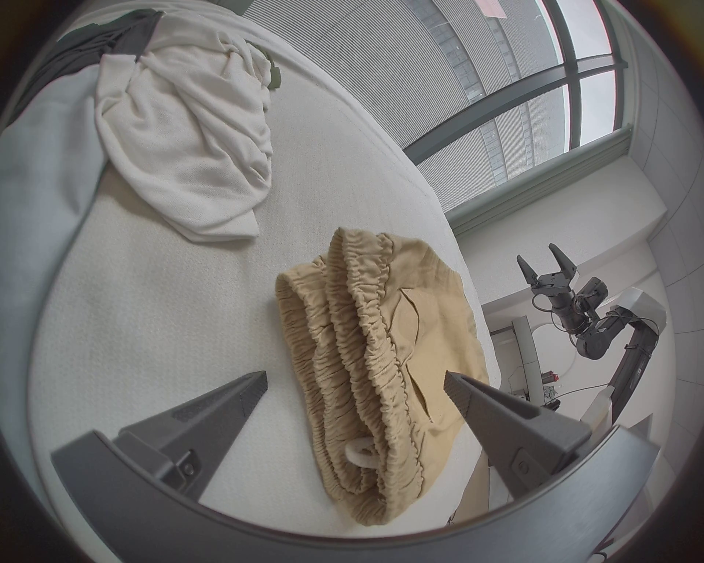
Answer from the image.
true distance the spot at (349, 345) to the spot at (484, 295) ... 6.8 feet
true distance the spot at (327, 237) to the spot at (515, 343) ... 8.9 feet
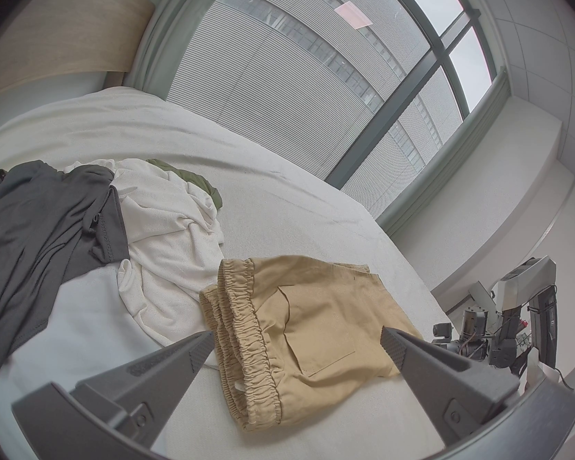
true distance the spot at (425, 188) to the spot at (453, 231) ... 1.8 feet
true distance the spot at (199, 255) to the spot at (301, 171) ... 3.2 feet
